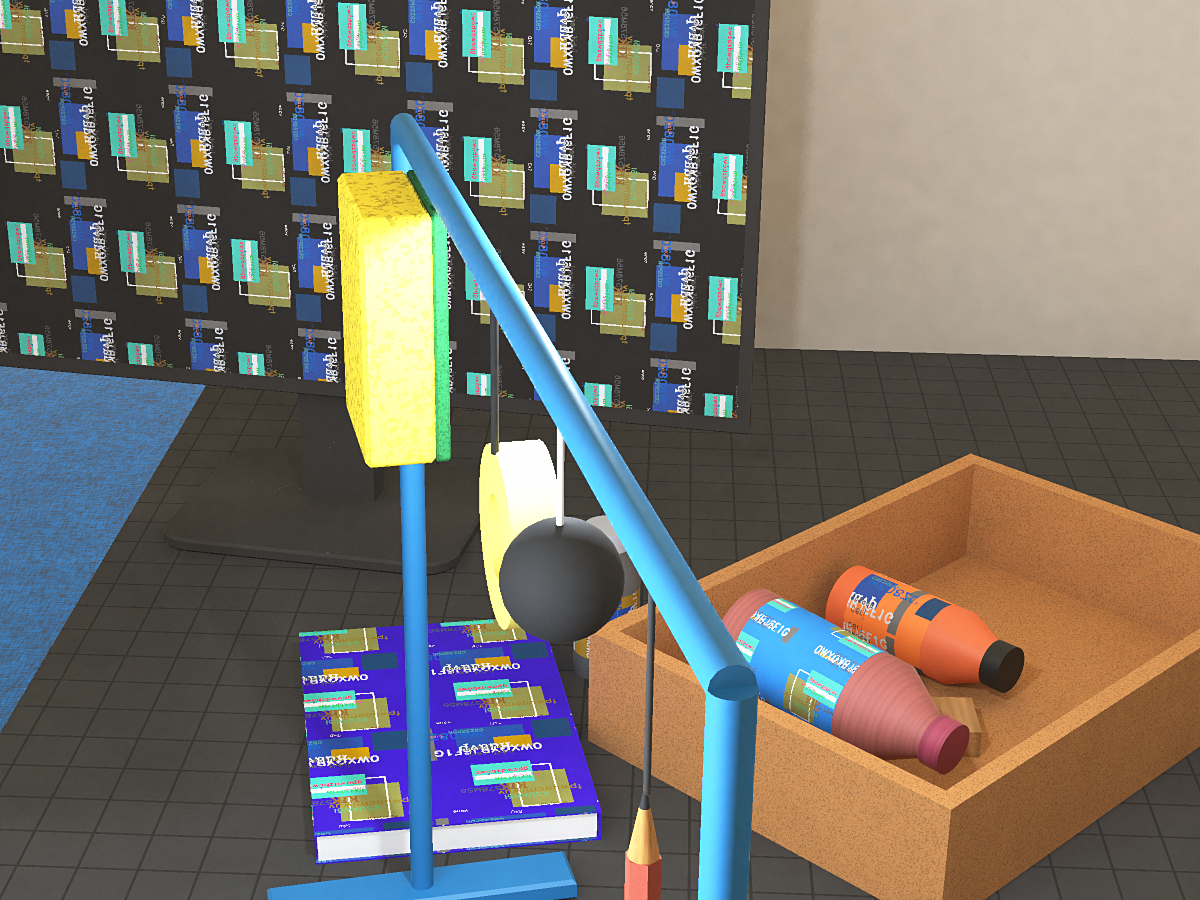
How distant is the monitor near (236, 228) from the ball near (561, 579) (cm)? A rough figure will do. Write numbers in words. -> eighty-seven centimetres
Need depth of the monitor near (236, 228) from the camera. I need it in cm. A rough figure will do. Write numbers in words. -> one hundred forty-four centimetres
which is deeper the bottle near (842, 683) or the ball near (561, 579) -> the bottle
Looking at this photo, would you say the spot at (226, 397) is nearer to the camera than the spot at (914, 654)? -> no
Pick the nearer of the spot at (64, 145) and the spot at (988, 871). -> the spot at (988, 871)
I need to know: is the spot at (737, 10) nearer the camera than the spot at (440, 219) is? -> no
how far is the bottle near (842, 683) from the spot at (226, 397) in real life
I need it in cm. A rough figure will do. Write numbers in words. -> seventy-six centimetres
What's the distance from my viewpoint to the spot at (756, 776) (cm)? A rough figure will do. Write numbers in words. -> one hundred thirteen centimetres
